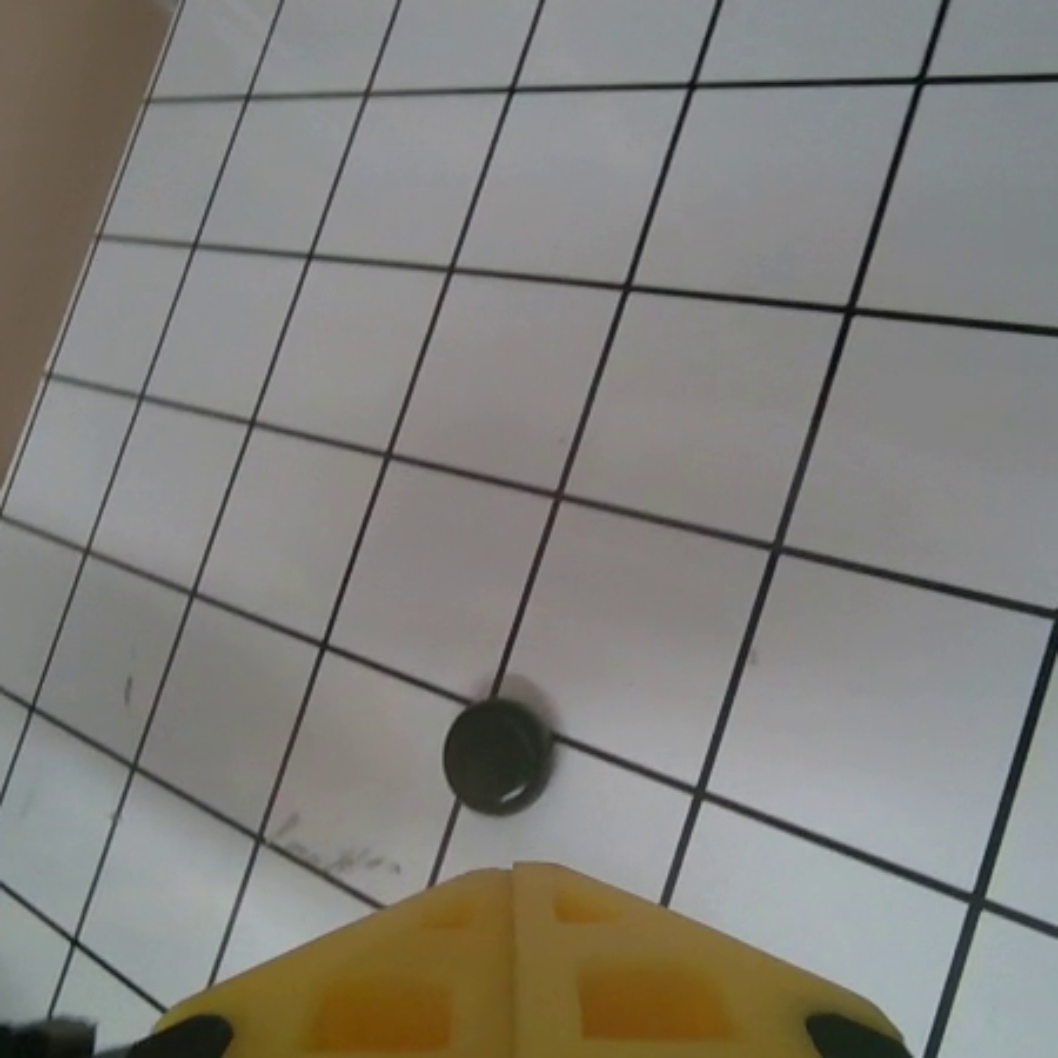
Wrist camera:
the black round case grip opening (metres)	0.047
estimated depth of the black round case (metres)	0.386
